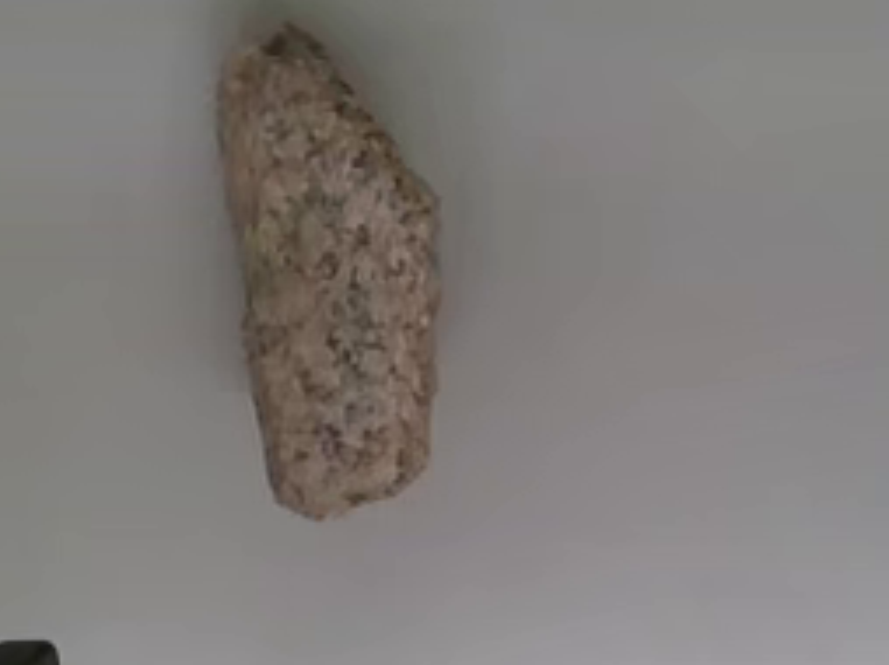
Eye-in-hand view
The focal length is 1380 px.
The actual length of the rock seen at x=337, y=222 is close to 7 cm.
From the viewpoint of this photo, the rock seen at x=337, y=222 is 19 cm away.
